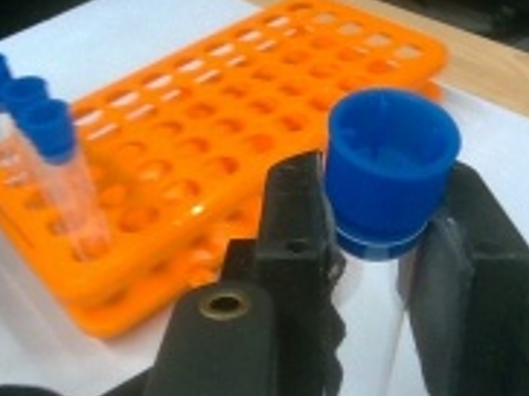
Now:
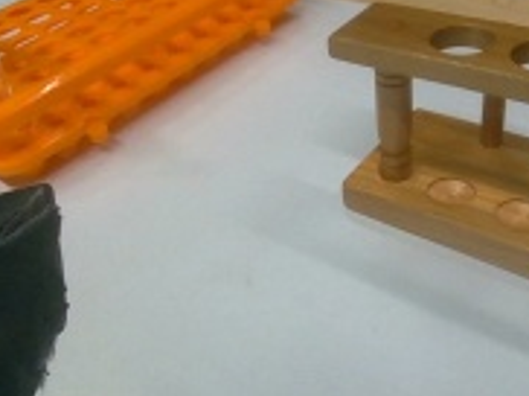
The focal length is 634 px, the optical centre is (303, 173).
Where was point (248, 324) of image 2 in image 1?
out of view
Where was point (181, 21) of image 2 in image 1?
[312, 148]
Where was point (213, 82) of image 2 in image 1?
hidden
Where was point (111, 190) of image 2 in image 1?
hidden
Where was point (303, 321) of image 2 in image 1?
out of view
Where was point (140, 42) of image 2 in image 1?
[264, 177]
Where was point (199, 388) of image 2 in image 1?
out of view
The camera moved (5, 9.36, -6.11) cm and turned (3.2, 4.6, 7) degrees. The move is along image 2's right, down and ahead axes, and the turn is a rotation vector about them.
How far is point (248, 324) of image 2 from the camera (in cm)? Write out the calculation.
Same point in image 1: out of view, so can't triangulate
Depth: about 24.1 cm
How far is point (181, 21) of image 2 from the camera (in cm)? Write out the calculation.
Same point in image 1: (312, 148)
Lens distortion: small
Corrected for the turn = (312, 148) rotated by (-3.2, -4.6, -7) degrees = (260, 186)
Shift in y = 186 - 21 = 165 px
Pixels from centre = 186 - 173 = 13 px
Depth = (focal length * move down - pixels from centre * move ahead) / shift = (634 * 9.36 - 13 * (-6.11)) / 165 = (5934.24 - (-79.43)) / 165 = 6013.67 / 165 = 36.4 cm
